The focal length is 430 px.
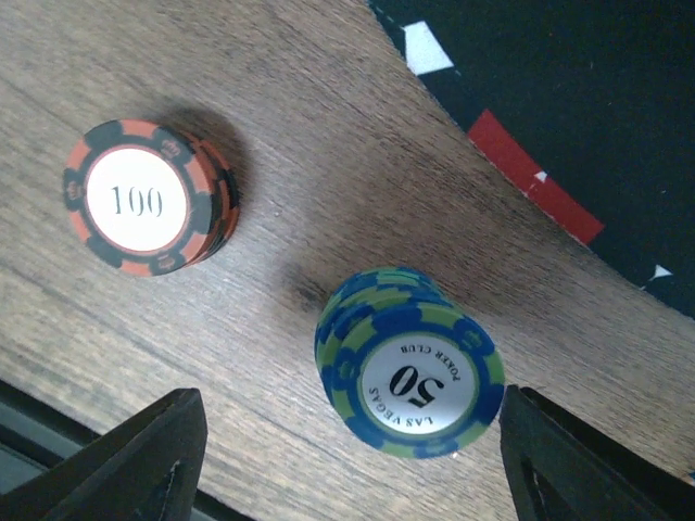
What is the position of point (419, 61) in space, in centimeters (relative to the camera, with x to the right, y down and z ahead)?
(1.8, -4.9, 10.5)

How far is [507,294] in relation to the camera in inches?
4.76

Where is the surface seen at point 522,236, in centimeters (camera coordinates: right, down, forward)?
(4.9, -0.7, 11.6)

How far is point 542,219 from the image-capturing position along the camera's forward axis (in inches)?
4.50

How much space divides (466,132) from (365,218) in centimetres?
3.5

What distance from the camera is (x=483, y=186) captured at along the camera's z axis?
114 mm

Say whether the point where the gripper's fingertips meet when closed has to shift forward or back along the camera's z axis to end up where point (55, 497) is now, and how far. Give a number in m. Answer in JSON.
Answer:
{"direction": "back", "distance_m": 0.043}

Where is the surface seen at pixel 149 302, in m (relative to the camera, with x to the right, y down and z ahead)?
(-0.062, 0.013, 0.133)

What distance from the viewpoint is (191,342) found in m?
0.135

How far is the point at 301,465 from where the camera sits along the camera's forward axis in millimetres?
144

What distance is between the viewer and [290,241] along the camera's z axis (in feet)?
0.404

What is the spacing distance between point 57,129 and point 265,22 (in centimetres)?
6.8

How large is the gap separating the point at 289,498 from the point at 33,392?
3.83 inches

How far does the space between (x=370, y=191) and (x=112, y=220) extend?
0.068 metres

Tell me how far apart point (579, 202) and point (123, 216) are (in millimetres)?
118

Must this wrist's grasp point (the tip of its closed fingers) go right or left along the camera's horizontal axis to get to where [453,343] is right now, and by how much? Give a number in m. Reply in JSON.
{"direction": "right", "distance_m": 0.022}

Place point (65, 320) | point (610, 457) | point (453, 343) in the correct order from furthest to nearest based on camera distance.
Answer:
point (65, 320) > point (453, 343) > point (610, 457)

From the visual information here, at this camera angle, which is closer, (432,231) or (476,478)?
(432,231)

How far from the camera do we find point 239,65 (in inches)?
4.39

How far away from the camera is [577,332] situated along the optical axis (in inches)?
4.79

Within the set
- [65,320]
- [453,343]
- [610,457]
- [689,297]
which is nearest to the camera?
[610,457]

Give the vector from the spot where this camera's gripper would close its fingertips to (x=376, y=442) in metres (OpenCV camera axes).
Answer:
(0.006, 0.008, 0.004)

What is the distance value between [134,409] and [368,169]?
113 mm

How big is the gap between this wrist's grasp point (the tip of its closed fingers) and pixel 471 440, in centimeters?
2.9

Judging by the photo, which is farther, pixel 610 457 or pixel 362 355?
pixel 362 355

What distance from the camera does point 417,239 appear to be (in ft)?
0.391
